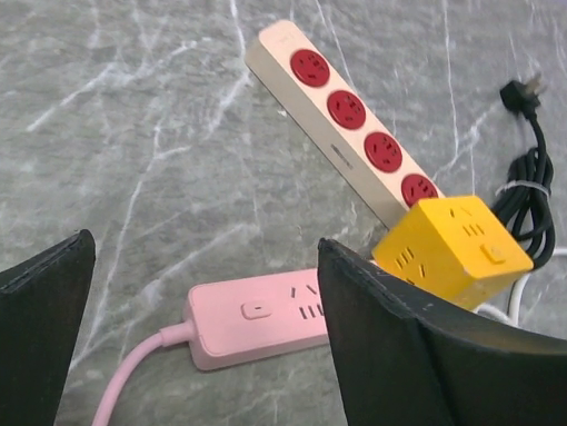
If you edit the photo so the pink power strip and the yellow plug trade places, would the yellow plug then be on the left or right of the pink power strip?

Left.

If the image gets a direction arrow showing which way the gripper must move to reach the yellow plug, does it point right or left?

Right.

